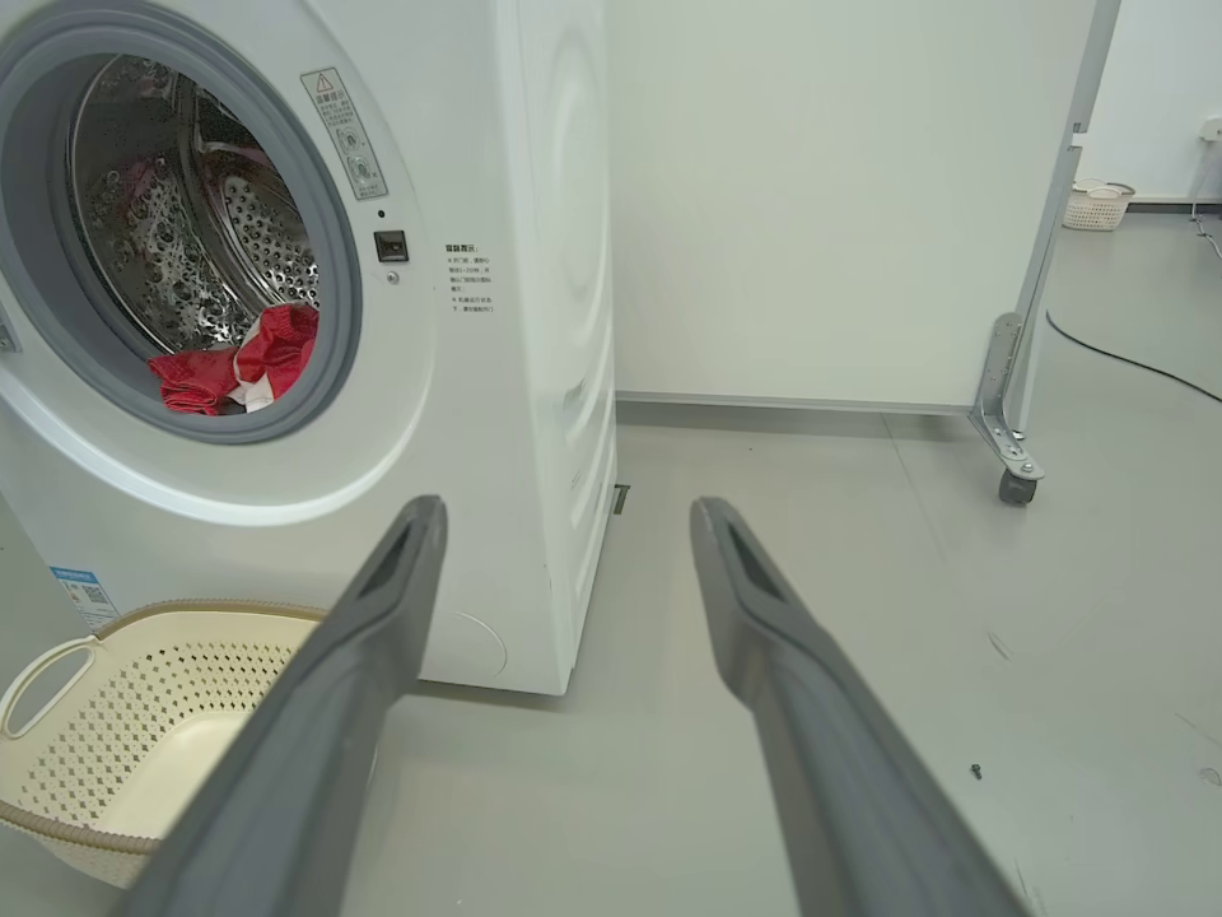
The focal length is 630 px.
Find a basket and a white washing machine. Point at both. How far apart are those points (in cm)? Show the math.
Basket: at (88, 778), depth ≈ 55.9 cm
White washing machine: at (155, 167), depth ≈ 67.3 cm
Difference in the image plane ≈ 60.7 cm
Depth difference = 67.3 - 55.9 = 11.4 cm
Total distance = √(difference in the image plane² + depth difference²) = √(60.7² + 11.4²) = 61.8 cm
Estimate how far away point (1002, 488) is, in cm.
87.2
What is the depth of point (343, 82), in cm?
37.6
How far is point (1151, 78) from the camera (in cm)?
202.5
